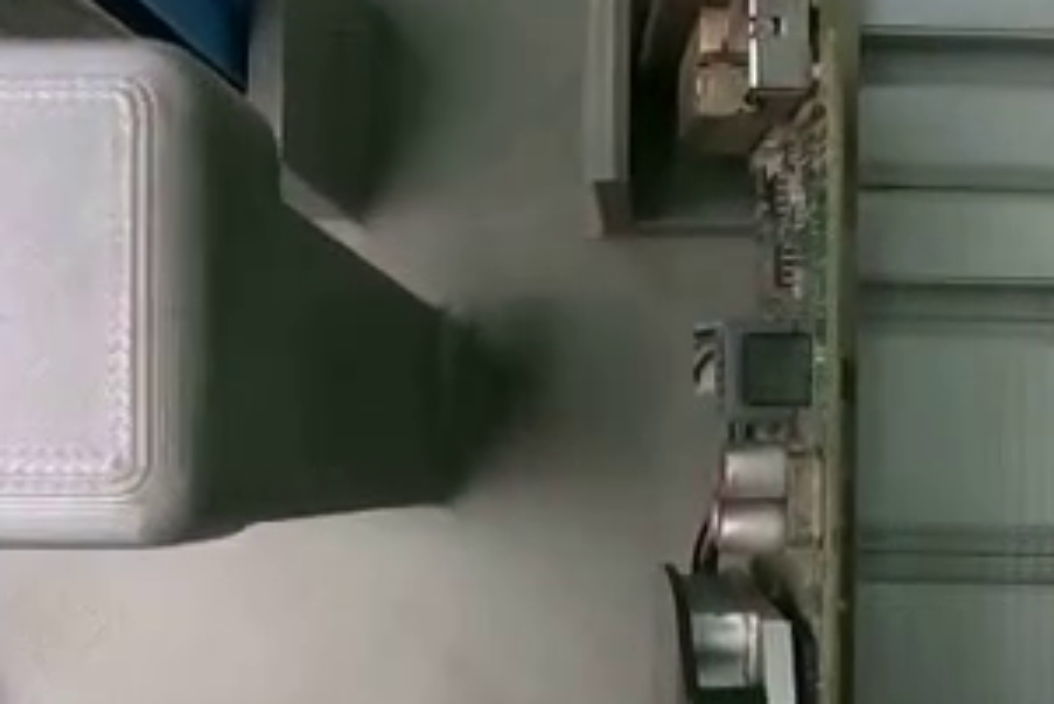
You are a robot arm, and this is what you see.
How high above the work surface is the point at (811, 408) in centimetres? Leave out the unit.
7.5
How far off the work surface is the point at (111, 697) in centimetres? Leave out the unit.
0.0
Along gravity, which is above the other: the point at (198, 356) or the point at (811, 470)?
point at (198, 356)
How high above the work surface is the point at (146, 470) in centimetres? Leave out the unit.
14.1
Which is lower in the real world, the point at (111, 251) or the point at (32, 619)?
point at (32, 619)
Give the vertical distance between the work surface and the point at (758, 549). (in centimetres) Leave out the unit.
6.8
